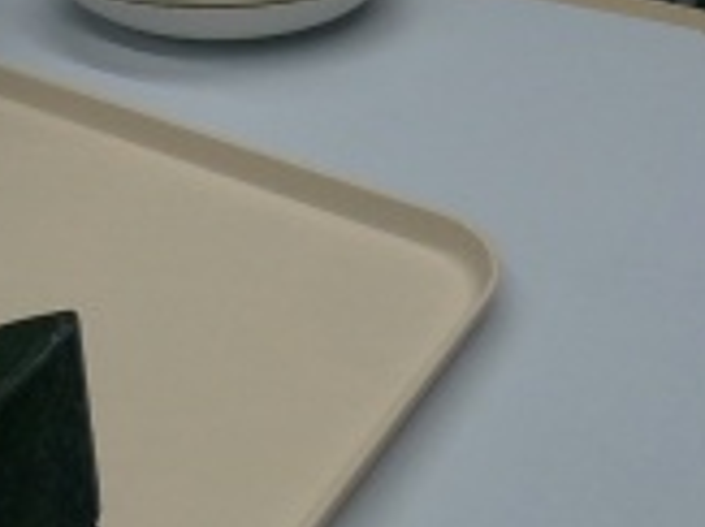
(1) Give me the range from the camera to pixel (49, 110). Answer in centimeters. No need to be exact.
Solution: Approx. 41 cm.
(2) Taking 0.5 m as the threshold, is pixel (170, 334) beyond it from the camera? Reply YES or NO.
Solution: NO.
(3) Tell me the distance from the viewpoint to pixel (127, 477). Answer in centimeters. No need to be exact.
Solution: Approx. 26 cm.
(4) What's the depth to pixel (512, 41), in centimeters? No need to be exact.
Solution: Approx. 48 cm.
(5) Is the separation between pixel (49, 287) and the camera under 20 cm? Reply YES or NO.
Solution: NO.
